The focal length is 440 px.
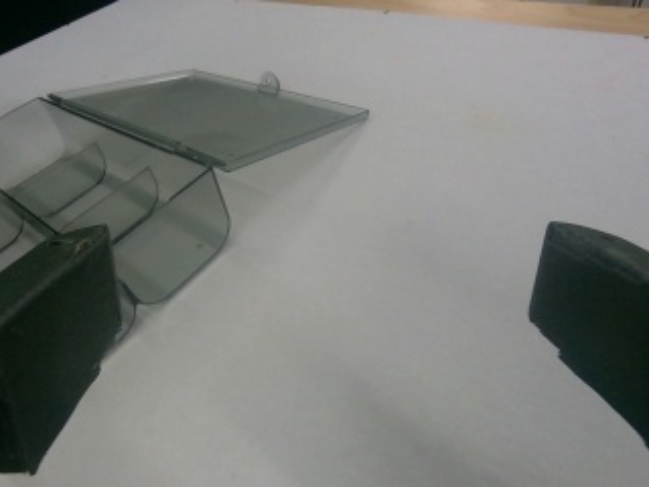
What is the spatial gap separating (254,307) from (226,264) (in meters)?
0.03

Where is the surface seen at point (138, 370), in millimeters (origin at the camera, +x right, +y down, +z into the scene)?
(-77, 52, 177)

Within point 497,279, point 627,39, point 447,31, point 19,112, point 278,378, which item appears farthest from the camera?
point 447,31

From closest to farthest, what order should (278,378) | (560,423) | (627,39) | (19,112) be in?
(560,423)
(278,378)
(19,112)
(627,39)

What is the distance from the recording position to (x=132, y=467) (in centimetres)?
14.9

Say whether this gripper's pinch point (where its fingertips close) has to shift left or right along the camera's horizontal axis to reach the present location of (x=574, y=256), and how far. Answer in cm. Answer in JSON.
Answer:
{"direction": "right", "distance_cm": 4.3}

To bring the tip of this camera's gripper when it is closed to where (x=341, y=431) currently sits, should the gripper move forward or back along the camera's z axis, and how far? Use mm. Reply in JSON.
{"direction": "forward", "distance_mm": 38}

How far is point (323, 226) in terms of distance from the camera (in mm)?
222

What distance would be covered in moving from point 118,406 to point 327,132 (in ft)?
0.61

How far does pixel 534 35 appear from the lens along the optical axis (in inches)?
13.16

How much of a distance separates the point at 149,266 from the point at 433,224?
141 mm

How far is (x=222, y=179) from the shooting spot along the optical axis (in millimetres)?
262

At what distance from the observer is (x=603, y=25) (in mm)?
363

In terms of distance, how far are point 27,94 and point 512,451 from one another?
48.0cm

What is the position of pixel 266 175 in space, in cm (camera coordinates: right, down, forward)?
(-3.4, -4.0, 25.8)

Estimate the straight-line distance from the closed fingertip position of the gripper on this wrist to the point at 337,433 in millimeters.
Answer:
70

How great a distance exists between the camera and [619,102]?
260 millimetres

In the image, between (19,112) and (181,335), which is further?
(19,112)

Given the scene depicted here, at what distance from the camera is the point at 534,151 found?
241 mm

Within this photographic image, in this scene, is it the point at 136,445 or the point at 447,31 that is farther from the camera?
the point at 447,31

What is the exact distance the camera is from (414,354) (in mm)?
168

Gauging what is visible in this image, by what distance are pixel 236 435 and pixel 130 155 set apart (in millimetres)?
167

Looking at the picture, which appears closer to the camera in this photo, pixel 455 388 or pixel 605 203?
pixel 455 388

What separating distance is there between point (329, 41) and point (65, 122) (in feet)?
0.73

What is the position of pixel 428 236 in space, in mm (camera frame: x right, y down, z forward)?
(48, -3, 209)

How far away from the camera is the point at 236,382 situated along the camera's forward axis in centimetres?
16.8

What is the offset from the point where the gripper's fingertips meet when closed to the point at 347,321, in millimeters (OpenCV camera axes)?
(8, 26, 69)
